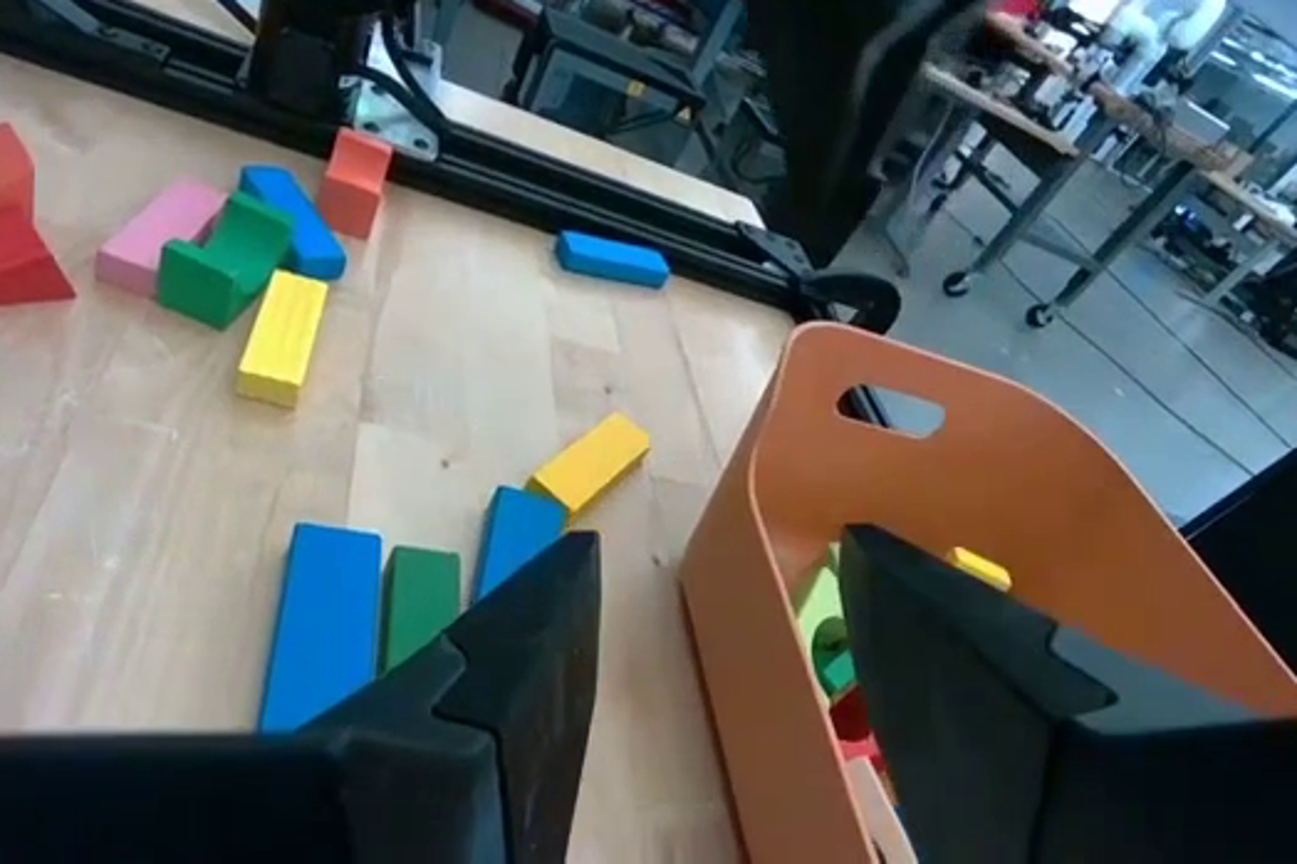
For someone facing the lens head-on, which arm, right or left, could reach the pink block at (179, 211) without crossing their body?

Right.

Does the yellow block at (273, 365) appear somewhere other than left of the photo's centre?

No.

